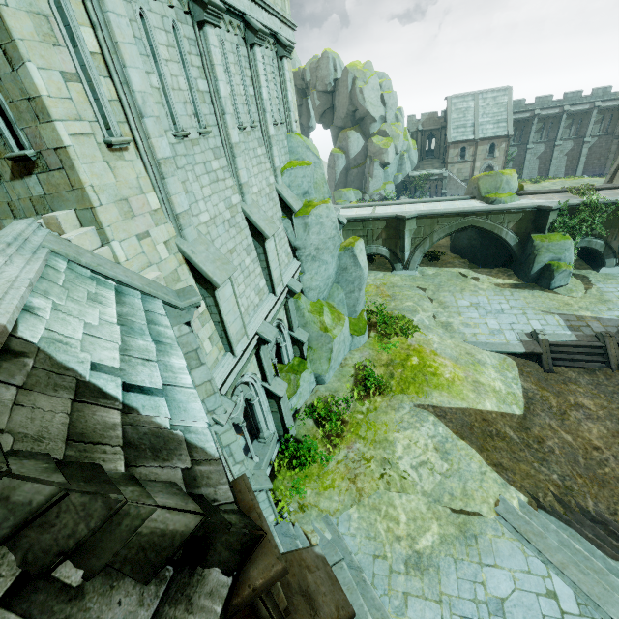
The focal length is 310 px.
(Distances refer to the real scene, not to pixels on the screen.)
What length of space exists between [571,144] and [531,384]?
172 ft

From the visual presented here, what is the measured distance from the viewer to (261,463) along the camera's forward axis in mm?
11336

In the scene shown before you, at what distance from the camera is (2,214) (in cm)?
588

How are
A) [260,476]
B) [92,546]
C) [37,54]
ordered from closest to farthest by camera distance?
[92,546] → [37,54] → [260,476]

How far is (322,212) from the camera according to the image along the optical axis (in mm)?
13516

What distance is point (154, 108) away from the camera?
6.20 m

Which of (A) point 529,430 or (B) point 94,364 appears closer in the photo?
(B) point 94,364

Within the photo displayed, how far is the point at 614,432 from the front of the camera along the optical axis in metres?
13.0

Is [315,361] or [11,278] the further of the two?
[315,361]

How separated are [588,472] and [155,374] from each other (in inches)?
631

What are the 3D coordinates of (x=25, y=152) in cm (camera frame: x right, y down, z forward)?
(-451, -250, 492)

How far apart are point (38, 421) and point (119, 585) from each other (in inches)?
43.4

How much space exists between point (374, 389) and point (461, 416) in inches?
147

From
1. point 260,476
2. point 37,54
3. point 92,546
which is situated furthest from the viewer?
point 260,476

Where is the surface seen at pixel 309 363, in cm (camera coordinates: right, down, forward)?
(2, 252, 1455)

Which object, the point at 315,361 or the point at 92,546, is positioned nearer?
the point at 92,546

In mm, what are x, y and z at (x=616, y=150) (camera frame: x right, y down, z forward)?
(46106, -23888, 46469)

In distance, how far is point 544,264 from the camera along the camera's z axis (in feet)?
70.1

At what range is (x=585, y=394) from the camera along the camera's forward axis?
1468cm

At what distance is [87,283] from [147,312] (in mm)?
855

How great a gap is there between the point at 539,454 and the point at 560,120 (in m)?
55.7

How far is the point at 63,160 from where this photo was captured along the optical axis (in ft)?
16.4

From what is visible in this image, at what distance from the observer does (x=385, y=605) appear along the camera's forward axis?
28.5ft
